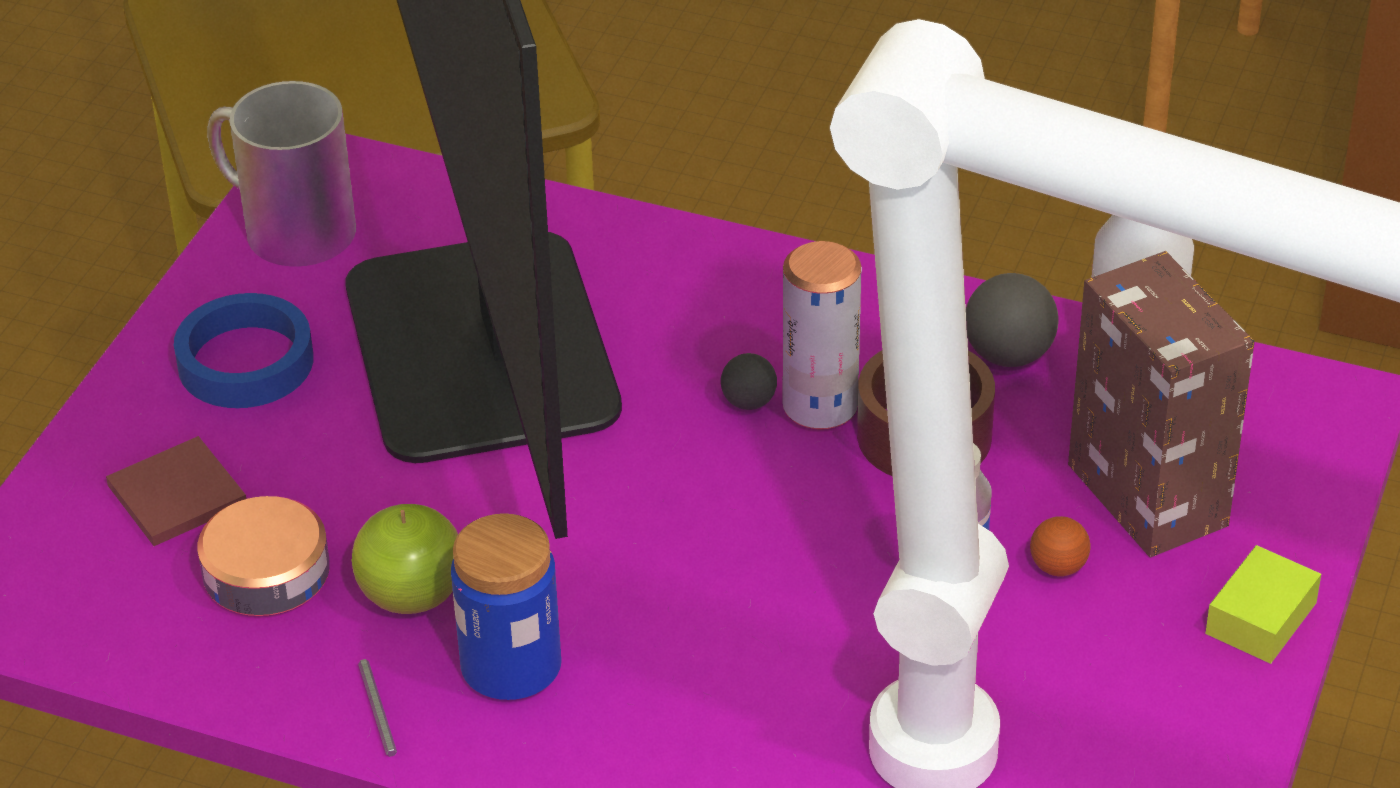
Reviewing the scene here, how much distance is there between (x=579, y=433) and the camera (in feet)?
7.115

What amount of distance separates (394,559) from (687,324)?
0.353 metres

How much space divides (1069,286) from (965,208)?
189 mm

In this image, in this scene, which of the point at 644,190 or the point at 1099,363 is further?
the point at 644,190

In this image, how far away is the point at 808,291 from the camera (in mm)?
2084

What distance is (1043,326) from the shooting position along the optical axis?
85.75 inches

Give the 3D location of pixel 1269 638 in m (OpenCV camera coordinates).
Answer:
(0.365, 0.157, 1.989)

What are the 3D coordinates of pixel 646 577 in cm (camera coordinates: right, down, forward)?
(-3.6, 12.2, 207.0)

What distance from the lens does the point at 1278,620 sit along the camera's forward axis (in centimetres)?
199.2

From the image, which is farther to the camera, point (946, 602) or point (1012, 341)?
point (1012, 341)

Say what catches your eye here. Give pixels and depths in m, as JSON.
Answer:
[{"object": "monitor", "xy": [440, 292], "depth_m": 2.273}]

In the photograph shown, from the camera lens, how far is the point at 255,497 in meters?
2.082

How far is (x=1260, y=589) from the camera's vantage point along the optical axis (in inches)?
79.22

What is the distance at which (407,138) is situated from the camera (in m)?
3.213

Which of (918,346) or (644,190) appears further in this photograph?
(644,190)

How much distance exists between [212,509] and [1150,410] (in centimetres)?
63.5

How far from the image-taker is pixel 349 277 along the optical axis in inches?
90.03

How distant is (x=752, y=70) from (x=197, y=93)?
989 millimetres
